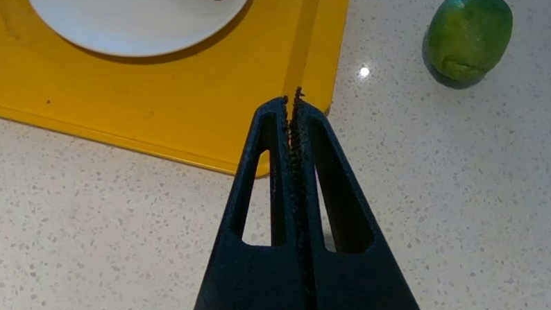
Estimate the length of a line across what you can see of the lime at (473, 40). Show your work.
Actual size ≈ 6.2 cm
Endpoints: (431, 19), (503, 55)
Apparent size = √((503 - 431)² + (55 - 19)²) = 80 px
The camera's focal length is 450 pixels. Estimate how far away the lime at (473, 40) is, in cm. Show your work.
Depth = focal length · actual size / apparent size = 450 · 6.2 / 80 = 34.9 cm
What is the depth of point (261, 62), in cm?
38.4
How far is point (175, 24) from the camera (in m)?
0.373
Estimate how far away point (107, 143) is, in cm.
33.9
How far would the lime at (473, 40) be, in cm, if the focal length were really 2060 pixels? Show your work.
Depth = focal length · actual size / apparent size = 2060 · 6.2 / 80 = 159.7 cm
